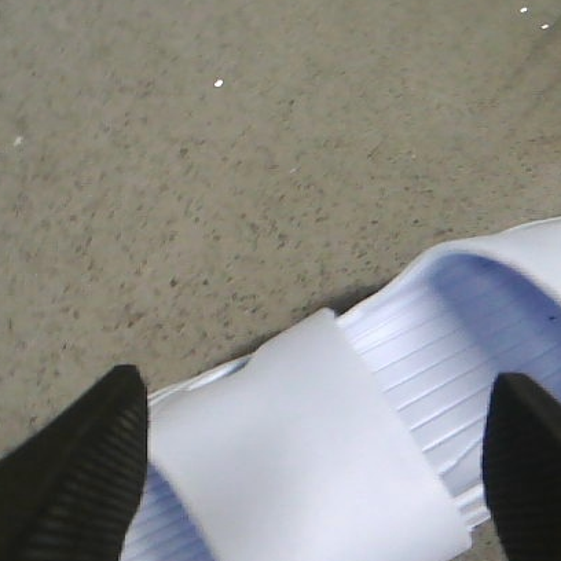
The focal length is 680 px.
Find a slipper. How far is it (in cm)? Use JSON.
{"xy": [318, 458], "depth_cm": 21.1}
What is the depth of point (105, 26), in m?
0.374
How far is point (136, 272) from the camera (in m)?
0.285
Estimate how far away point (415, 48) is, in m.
0.524
